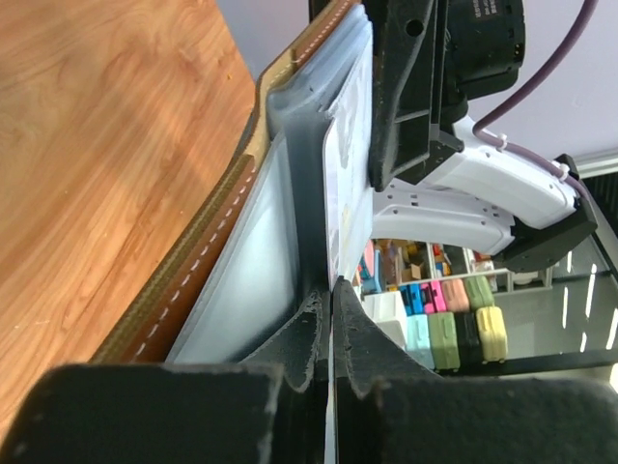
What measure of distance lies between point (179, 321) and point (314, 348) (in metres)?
0.027

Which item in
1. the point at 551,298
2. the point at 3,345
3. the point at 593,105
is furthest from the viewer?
the point at 551,298

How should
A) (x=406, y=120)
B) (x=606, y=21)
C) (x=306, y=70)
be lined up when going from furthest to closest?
(x=606, y=21) → (x=406, y=120) → (x=306, y=70)

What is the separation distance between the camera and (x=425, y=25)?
0.607 ft

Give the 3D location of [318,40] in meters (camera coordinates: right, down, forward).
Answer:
(0.003, -0.052, 0.114)

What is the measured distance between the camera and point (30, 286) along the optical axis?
10.17 inches

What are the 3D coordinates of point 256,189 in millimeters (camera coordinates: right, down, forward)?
(-12, -9, 96)

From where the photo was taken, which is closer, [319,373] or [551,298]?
[319,373]

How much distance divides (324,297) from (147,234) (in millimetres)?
281

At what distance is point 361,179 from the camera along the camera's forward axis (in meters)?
0.152

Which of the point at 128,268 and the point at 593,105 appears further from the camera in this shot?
the point at 593,105

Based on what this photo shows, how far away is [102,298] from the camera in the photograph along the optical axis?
306 mm

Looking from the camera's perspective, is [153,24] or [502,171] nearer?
[502,171]

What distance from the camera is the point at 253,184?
0.096 m

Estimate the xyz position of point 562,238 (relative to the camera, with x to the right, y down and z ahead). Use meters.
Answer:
(0.279, 0.007, 0.440)

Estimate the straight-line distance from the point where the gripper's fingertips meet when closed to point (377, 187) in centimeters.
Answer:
4.3

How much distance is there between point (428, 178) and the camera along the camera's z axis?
0.375m

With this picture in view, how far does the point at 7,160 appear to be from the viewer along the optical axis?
0.854 ft

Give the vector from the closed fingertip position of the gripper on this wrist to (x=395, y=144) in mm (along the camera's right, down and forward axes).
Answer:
(35, -62, 56)

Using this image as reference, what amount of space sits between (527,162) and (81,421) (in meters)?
0.450

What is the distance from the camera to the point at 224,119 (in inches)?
21.08

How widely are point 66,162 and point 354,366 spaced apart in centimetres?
29.5

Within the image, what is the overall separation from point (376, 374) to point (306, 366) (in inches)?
0.50

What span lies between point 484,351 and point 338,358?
424.6 cm

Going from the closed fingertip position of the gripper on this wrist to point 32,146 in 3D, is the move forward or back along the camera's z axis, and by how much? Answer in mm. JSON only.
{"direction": "forward", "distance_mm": 129}

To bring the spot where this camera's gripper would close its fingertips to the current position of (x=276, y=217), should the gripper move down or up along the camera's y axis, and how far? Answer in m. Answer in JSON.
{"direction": "up", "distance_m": 0.023}

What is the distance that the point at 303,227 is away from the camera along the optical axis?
117mm
